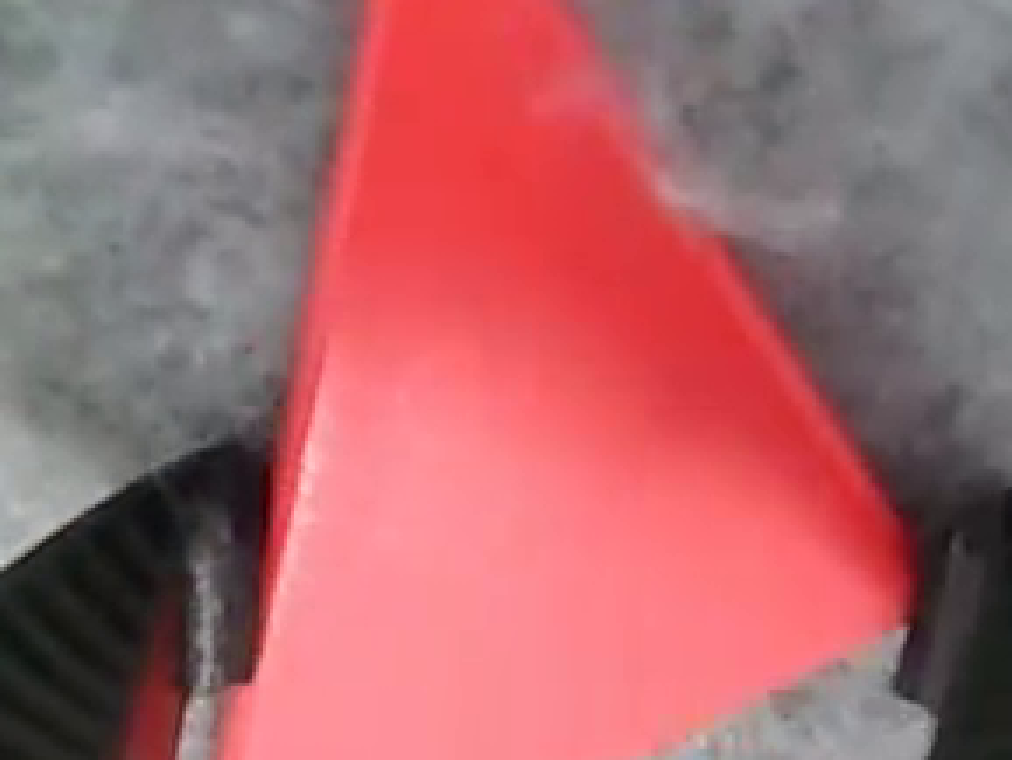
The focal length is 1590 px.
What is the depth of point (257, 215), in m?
0.105
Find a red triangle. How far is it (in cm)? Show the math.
Pixel: (576, 520)
Edge pixels: (295, 379), (879, 496)
Size in pixels = √((879 - 295)² + (496 - 379)²) = 596 px
Real size ≈ 4.0 cm
Depth = focal length · real size / size in pixels = 1590 · 4.0 / 596 = 10.7 cm
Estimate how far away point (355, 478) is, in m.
0.107
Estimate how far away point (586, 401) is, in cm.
10.4
